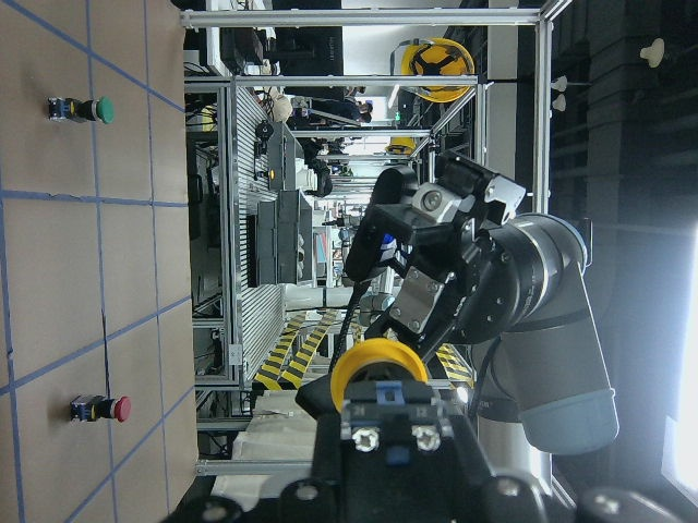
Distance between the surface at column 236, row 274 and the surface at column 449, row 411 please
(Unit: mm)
1786 millimeters.
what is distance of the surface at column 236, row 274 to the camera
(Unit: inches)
73.4 inches.
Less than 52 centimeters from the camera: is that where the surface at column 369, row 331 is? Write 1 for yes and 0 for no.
1
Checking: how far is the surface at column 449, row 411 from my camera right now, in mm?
139 millimeters.
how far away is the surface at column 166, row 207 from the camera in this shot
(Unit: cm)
115.2 centimeters.
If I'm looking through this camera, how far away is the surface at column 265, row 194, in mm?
2379 millimeters.
